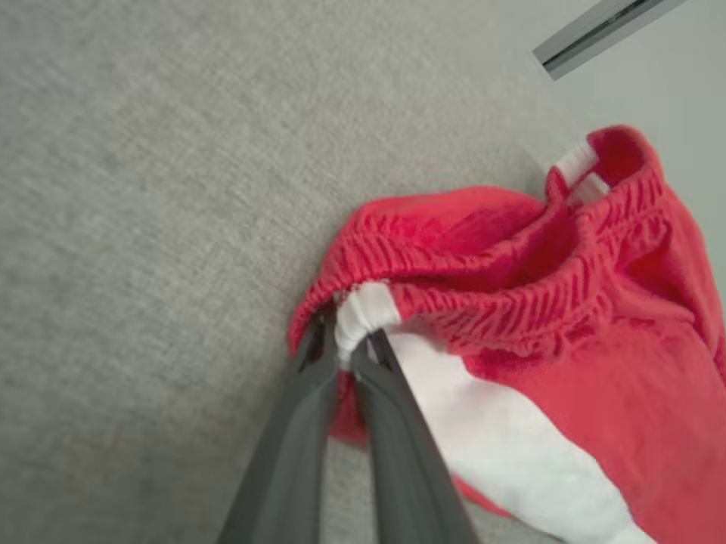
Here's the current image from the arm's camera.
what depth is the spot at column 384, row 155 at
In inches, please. 5.2 inches
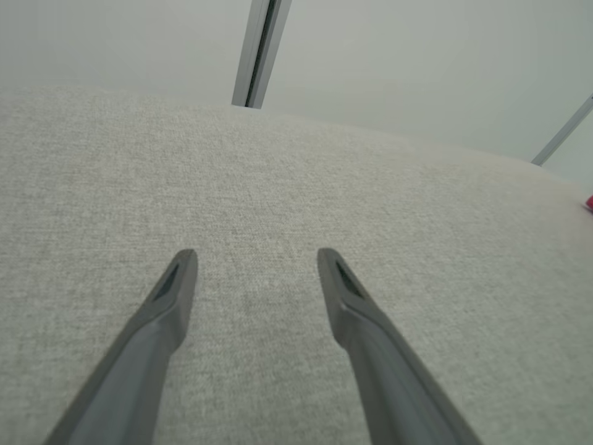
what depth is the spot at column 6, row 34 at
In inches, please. 16.6 inches
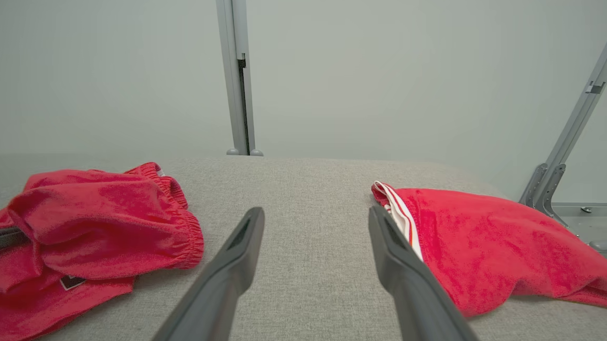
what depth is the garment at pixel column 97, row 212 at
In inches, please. 7.5 inches
